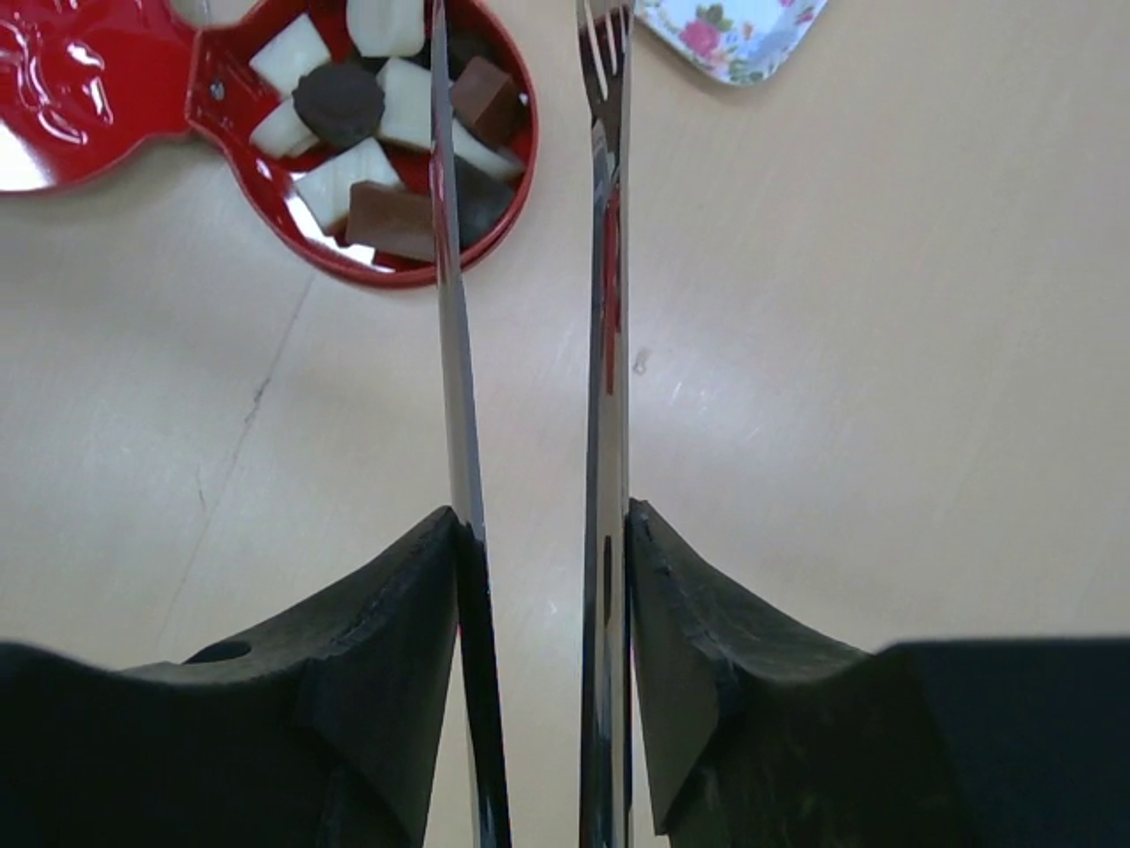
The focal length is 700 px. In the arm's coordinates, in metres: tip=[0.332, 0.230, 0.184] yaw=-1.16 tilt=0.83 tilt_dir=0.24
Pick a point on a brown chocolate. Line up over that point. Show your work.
Brown chocolate: pixel (391, 219)
Going straight down, the gripper lands at: (493, 456)
Offset right in the picture: about -0.036 m
Offset up in the picture: about 0.087 m
Picture right, in the arm's axes = (cos(yaw), sin(yaw)) = (cos(-1.16), sin(-1.16)) = (0.399, -0.917)
Picture up, in the arm's axes = (-sin(yaw), cos(yaw)) = (0.917, 0.399)
Move = offset right * picture right + offset up * picture up = -0.036 * (0.399, -0.917) + 0.087 * (0.917, 0.399) = (0.065, 0.068) m
New position = tip + move = (0.332, 0.230) + (0.065, 0.068) = (0.397, 0.298) m
Length of the move = sqrt(0.065^2 + 0.068^2) = 0.094 m
Lined up already (within 0.02 m)? 0.094 >= 0.02, so no
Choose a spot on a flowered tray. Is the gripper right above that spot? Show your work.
Flowered tray: pixel (735, 39)
Going straight down, the gripper lands at: (493, 456)
Offset right in the picture: about 0.104 m
Offset up in the picture: about 0.173 m
Picture right, in the arm's axes = (cos(yaw), sin(yaw)) = (cos(-1.16), sin(-1.16)) = (0.399, -0.917)
Picture up, in the arm's axes = (-sin(yaw), cos(yaw)) = (0.917, 0.399)
Move = offset right * picture right + offset up * picture up = 0.104 * (0.399, -0.917) + 0.173 * (0.917, 0.399) = (0.200, -0.026) m
New position = tip + move = (0.332, 0.230) + (0.200, -0.026) = (0.532, 0.204) m
Length of the move = sqrt(0.200^2 + (-0.026)^2) = 0.202 m
Lined up (within 0.02 m)? 0.202 >= 0.02, so no
